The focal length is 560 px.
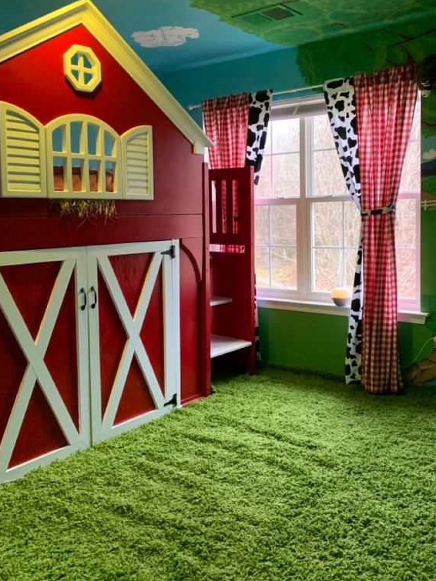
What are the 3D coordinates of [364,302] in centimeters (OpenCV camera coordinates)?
(101, 8, 384)

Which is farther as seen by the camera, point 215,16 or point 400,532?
point 215,16

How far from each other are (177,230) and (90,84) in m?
1.02

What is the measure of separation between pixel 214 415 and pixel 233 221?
5.02ft

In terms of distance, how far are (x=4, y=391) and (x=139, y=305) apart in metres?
0.89

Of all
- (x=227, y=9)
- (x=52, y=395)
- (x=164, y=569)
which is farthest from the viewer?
(x=227, y=9)

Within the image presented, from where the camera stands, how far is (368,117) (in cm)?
374

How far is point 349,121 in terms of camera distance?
3.87 metres

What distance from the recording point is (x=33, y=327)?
279 cm

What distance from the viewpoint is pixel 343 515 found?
2.34 metres

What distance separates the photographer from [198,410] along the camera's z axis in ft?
11.8

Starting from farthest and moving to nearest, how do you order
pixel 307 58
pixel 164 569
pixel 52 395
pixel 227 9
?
pixel 307 58 > pixel 227 9 > pixel 52 395 > pixel 164 569

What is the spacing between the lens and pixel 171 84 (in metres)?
5.02

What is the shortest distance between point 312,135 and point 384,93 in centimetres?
75

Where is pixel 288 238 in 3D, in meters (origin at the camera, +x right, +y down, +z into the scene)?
(0.57, -0.43, 4.52)

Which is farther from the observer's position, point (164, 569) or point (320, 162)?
point (320, 162)

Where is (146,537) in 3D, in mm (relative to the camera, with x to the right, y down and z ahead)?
(-274, 957, 2258)

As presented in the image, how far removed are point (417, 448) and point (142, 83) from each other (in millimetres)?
2499

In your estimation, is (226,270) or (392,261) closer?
(392,261)

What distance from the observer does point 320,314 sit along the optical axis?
429cm

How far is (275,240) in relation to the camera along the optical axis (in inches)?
181

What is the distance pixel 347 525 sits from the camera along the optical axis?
2268 millimetres

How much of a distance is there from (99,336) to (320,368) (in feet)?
6.31
